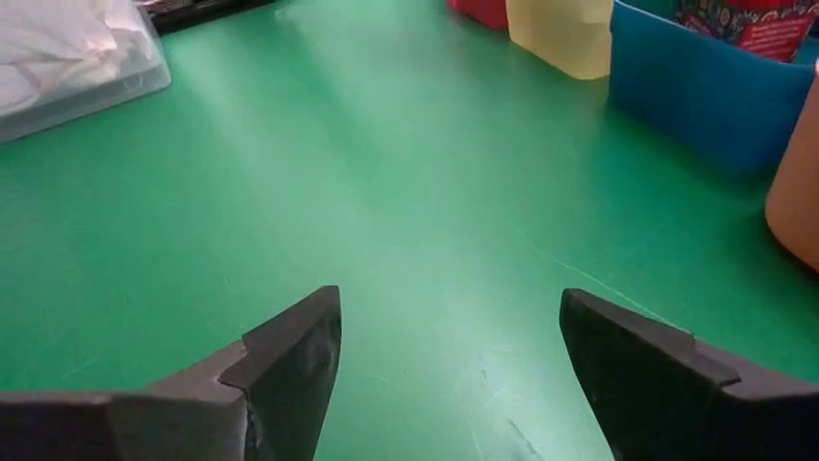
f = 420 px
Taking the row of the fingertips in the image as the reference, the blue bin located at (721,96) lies above it.
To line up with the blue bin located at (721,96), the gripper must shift right.
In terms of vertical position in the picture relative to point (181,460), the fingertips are further up.
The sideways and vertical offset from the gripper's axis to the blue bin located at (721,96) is 5.9in right and 1.9in up.
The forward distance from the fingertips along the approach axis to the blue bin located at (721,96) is 5.2in.
